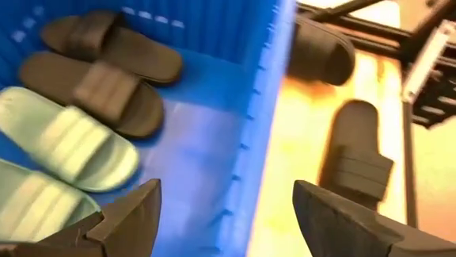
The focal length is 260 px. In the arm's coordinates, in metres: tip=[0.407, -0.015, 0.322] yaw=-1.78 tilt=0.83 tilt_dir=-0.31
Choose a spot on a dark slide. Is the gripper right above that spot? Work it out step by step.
Dark slide: at (356, 169)
Spot straight below the gripper: (189, 250)
Gap right in the image ≈ 0.252 m
Gap up in the image ≈ 0.115 m
Image right, in the arm's axes = (cos(yaw), sin(yaw)) = (cos(-1.78), sin(-1.78)) = (-0.208, -0.978)
Image up, in the arm's axes = (-sin(yaw), cos(yaw)) = (0.978, -0.208)
Move = gap right * image right + gap up * image up = 0.252 * (-0.208, -0.978) + 0.115 * (0.978, -0.208) = (0.060, -0.270) m
New position = tip + move = (0.407, -0.015) + (0.060, -0.270) = (0.467, -0.285) m
Length of the move = sqrt(0.060^2 + (-0.270)^2) = 0.277 m
Lined up (within 0.02 m)? 0.277 >= 0.02, so no
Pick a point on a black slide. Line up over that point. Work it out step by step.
Black slide: at (323, 54)
Spot straight below the gripper: (189, 250)
Gap right in the image ≈ 0.221 m
Gap up in the image ≈ 0.316 m
Image right, in the arm's axes = (cos(yaw), sin(yaw)) = (cos(-1.78), sin(-1.78)) = (-0.208, -0.978)
Image up, in the arm's axes = (-sin(yaw), cos(yaw)) = (0.978, -0.208)
Move = gap right * image right + gap up * image up = 0.221 * (-0.208, -0.978) + 0.316 * (0.978, -0.208) = (0.263, -0.282) m
New position = tip + move = (0.407, -0.015) + (0.263, -0.282) = (0.670, -0.297) m
Length of the move = sqrt(0.263^2 + (-0.282)^2) = 0.386 m
Lined up already (within 0.02 m)? 0.386 >= 0.02, so no
